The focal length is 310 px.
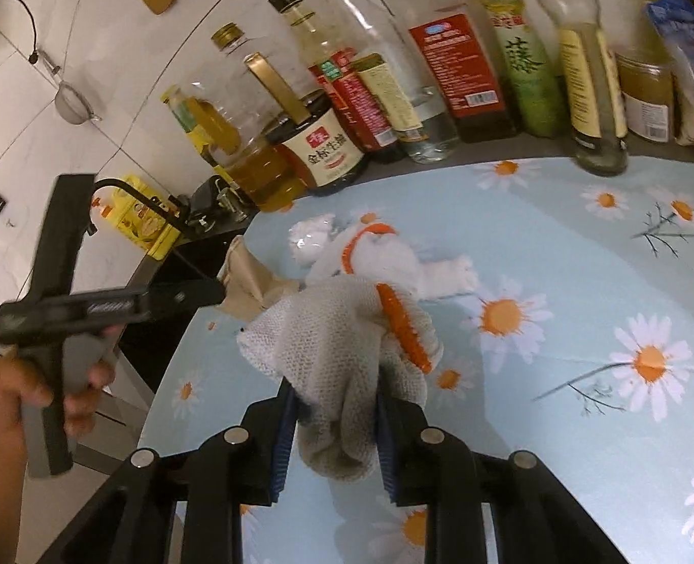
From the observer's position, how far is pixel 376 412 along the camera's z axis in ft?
0.309

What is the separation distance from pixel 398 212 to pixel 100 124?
2.805ft

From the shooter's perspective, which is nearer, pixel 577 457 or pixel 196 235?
pixel 577 457

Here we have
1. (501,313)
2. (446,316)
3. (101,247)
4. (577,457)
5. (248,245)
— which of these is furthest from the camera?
(101,247)

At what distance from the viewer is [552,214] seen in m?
0.197

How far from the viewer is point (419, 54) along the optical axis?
24.0cm

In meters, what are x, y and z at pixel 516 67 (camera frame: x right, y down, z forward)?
(0.157, -0.198, 0.203)

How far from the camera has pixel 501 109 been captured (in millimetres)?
250

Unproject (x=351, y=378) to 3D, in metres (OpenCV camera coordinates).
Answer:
(0.002, 0.031, 0.098)

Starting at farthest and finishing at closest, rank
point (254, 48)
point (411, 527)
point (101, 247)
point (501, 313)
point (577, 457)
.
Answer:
point (101, 247), point (254, 48), point (501, 313), point (411, 527), point (577, 457)

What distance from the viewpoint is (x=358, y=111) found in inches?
12.20

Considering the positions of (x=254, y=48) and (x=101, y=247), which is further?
(x=101, y=247)

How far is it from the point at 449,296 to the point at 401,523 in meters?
0.151

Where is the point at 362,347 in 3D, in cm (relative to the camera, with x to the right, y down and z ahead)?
(0.5, 2.2, 10.4)

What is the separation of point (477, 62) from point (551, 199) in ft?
0.468

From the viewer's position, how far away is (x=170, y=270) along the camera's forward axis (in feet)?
2.397

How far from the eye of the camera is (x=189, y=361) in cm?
35.0

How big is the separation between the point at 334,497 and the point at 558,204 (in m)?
0.265

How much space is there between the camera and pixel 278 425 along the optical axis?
7.9 centimetres

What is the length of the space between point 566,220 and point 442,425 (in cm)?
17.2

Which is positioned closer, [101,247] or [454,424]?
[454,424]

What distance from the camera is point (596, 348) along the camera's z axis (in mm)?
131

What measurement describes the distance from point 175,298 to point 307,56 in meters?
0.282
